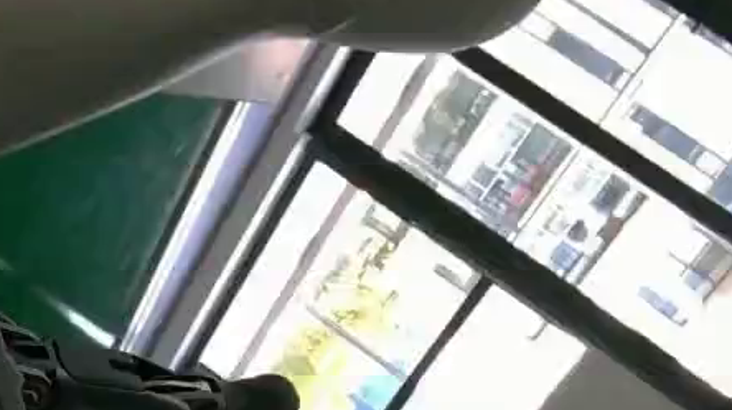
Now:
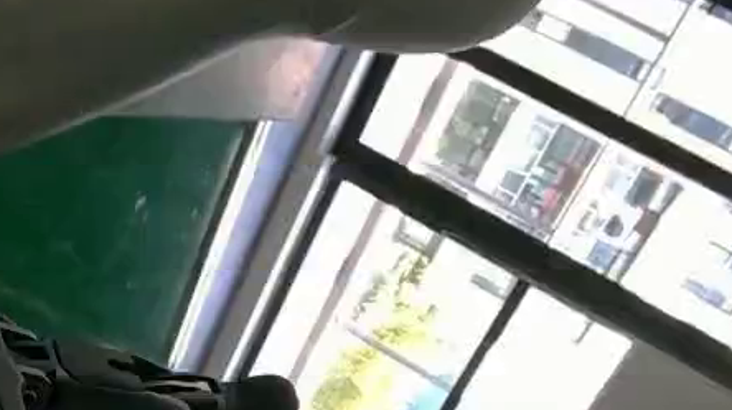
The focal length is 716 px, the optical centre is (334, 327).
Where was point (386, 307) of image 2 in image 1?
[348, 289]
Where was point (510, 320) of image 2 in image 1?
[470, 315]
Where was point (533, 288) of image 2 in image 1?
[495, 286]
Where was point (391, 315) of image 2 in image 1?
[353, 297]
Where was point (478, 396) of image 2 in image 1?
[433, 387]
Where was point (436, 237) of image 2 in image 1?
[403, 225]
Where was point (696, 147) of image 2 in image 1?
[665, 160]
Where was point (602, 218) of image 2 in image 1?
[567, 220]
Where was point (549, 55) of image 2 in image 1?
[532, 53]
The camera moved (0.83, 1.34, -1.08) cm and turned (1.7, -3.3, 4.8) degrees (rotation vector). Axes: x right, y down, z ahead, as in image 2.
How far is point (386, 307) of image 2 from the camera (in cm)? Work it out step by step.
Same point in image 1: (348, 289)
Lens distortion: small
Corrected for the turn = (348, 289) rotated by (-1.7, 3.3, -4.8) degrees = (387, 307)
Parallax in x = 387 - 386 = 1 px, too small to triangulate
Depth by eye ~ 386.5 cm
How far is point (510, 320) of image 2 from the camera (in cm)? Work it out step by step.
Same point in image 1: (470, 315)
Lens distortion: small
Corrected for the turn = (470, 315) rotated by (-1.7, 3.3, -4.8) degrees = (513, 323)
Parallax in x = 513 - 510 = 3 px, too small to triangulate
Depth by eye ~ 360.4 cm
